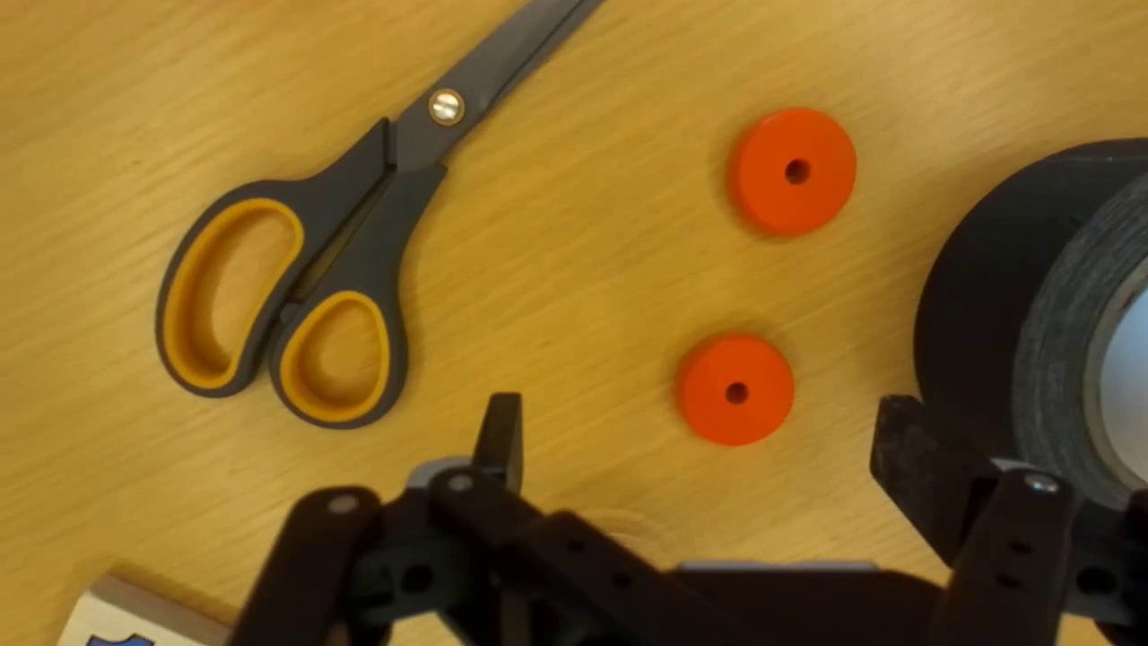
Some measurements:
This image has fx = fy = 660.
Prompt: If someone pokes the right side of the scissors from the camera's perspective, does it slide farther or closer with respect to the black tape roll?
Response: farther

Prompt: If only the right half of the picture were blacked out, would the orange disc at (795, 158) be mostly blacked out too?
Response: yes

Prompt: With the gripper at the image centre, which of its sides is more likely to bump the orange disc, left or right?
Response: right

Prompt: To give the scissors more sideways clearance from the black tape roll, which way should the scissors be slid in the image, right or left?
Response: left

